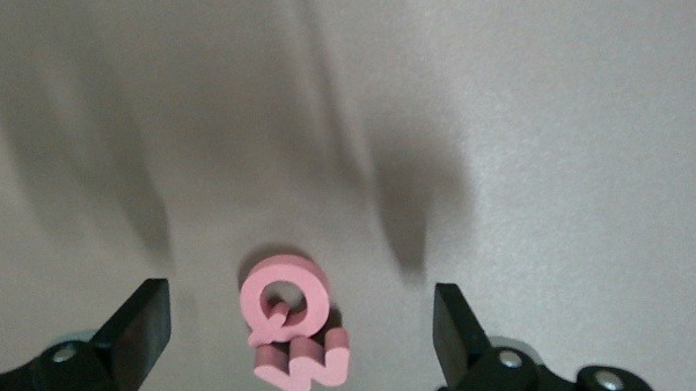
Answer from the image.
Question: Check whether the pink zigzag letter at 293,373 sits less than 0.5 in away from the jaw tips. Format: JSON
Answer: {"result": false}

